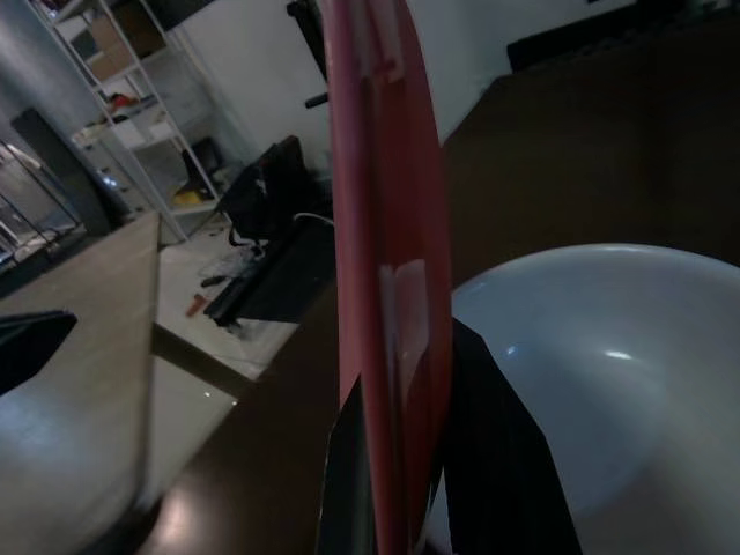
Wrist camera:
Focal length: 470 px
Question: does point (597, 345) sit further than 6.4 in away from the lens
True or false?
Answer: true

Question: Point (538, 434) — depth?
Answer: about 2.7 in

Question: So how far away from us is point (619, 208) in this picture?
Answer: about 13.7 in

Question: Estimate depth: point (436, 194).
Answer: about 3.4 in

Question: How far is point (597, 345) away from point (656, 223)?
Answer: about 5.8 in

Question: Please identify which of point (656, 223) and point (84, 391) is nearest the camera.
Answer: point (656, 223)

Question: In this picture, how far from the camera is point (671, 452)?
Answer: about 6.7 in

